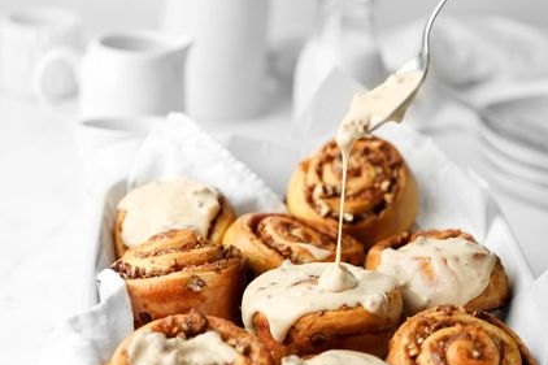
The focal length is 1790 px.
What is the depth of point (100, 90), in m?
1.311
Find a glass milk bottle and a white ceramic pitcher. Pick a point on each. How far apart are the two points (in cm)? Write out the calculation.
Glass milk bottle: at (339, 40), depth ≈ 139.7 cm
White ceramic pitcher: at (121, 73), depth ≈ 129.4 cm
Gap in the image plane ≈ 16.3 cm
Depth gap = 139.7 - 129.4 = 10.3 cm
Straight-line distance = √(gap in the image plane² + depth gap²) = √(16.3² + 10.3²) = 19.3 cm
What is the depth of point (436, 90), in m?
1.481
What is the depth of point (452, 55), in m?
1.506
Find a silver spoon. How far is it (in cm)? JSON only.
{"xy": [427, 27], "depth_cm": 105.1}
